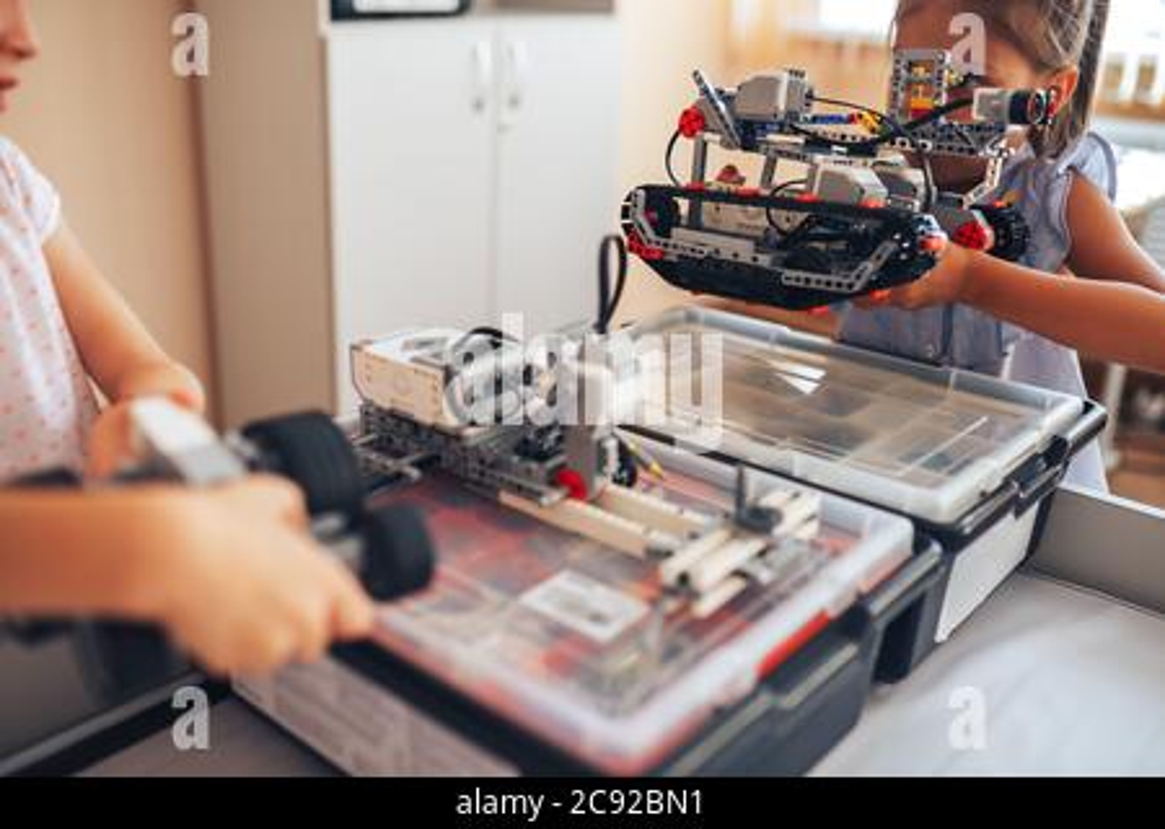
Side to side, the width of the plastic brick robot at (832, 190) is about 0.159 m.
The physical length of the toolbox at (604, 654) comes to roughly 0.390 m.
Measured end to end, the plastic brick robot at (832, 190) is approximately 0.303 m.
